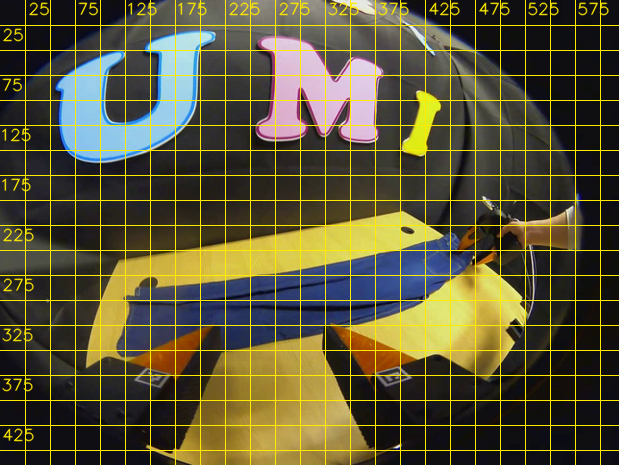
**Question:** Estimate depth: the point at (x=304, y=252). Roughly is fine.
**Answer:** 57 centimeters

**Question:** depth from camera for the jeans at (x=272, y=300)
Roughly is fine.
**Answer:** 39 centimeters

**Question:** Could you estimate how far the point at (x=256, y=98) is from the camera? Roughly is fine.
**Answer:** 33 centimeters

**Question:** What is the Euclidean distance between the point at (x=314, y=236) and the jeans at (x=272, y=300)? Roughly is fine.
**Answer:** 31 centimeters

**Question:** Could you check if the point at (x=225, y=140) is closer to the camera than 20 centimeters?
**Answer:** no

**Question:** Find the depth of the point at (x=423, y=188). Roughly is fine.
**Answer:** 85 centimeters

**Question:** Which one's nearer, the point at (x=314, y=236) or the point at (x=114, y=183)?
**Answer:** the point at (x=114, y=183)

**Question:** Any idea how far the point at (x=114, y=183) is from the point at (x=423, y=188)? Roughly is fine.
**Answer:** 112 centimeters

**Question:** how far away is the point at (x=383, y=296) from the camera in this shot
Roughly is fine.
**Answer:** 42 centimeters

